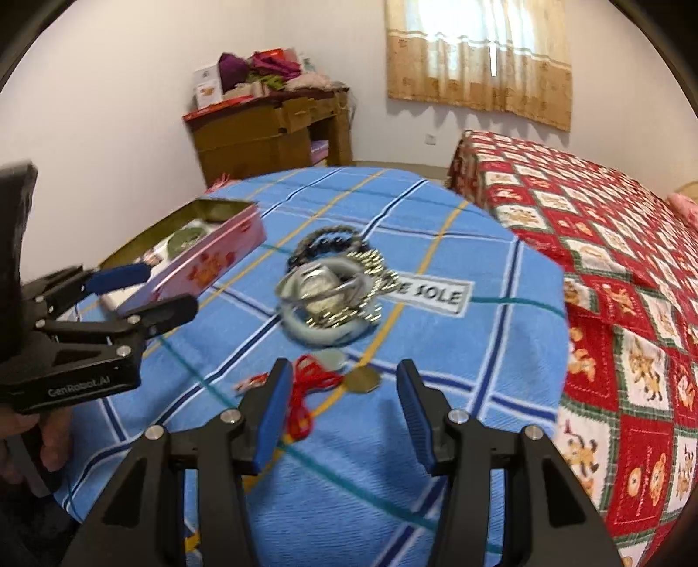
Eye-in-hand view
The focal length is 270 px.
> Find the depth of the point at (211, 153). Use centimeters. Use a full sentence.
The camera is separated from the point at (211, 153) by 121.2 cm.
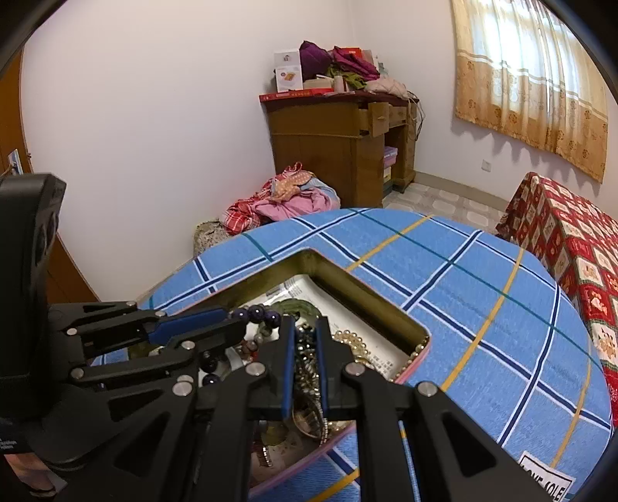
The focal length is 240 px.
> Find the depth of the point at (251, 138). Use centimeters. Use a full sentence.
The camera is separated from the point at (251, 138) by 118.9 cm.
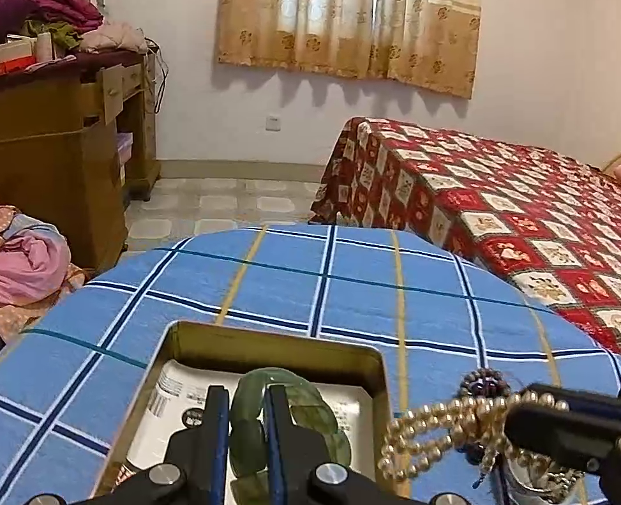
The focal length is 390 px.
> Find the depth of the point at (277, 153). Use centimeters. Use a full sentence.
The camera is separated from the point at (277, 153) by 228.6 cm.
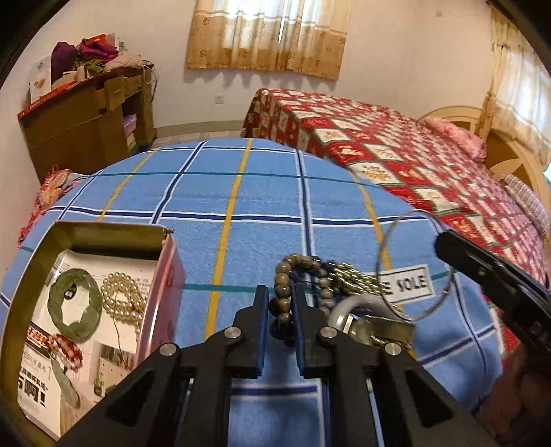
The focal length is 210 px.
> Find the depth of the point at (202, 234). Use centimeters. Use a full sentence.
The camera is separated from the point at (202, 234) by 19.3 cm.
